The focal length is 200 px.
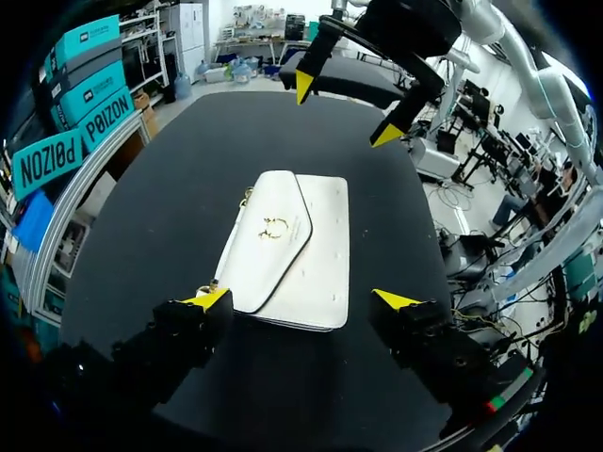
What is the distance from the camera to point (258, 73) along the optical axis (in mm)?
3110

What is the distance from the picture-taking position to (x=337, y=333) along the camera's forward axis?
0.713ft

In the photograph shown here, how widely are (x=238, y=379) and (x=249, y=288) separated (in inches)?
4.72

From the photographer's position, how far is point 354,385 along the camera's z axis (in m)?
0.179

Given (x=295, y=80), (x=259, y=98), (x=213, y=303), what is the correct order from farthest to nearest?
(x=295, y=80) → (x=259, y=98) → (x=213, y=303)

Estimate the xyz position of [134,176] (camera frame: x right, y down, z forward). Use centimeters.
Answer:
(-39.0, -11.2, 33.4)

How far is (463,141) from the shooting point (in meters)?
2.385

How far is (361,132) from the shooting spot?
1.608ft

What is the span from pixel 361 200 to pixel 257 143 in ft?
0.839

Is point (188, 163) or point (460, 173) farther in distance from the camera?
point (460, 173)

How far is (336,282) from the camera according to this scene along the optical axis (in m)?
0.200

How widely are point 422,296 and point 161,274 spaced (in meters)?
0.390

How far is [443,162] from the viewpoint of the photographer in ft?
4.581

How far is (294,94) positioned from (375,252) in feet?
2.078

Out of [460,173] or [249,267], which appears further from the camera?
[460,173]

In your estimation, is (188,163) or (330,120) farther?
(330,120)

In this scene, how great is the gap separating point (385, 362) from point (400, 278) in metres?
0.126

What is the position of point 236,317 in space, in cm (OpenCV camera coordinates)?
(-7.8, 11.4, 21.6)

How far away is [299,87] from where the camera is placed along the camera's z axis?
17.4 centimetres

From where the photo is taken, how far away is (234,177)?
1.138ft

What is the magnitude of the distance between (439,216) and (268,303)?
5.657 ft

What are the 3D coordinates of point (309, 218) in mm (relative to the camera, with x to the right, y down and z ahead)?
(10, -7, 240)

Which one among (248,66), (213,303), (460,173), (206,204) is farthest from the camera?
(248,66)
